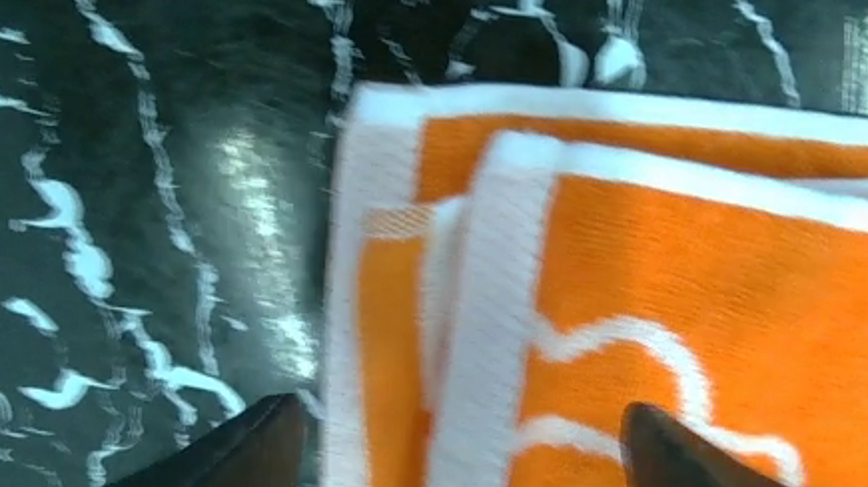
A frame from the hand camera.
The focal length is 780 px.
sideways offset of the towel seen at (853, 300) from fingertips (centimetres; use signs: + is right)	8.4
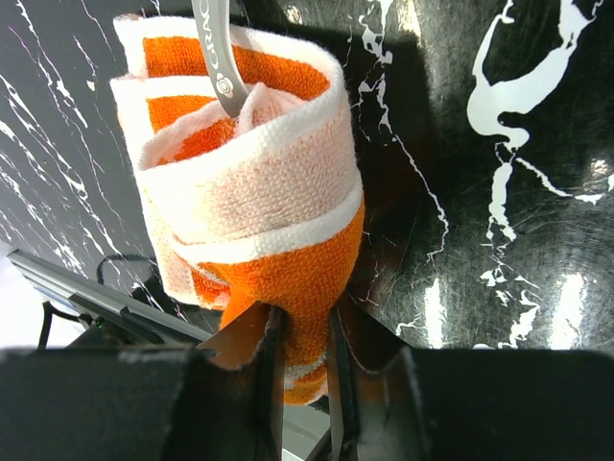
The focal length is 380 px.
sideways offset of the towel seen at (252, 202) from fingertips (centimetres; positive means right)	-1.2
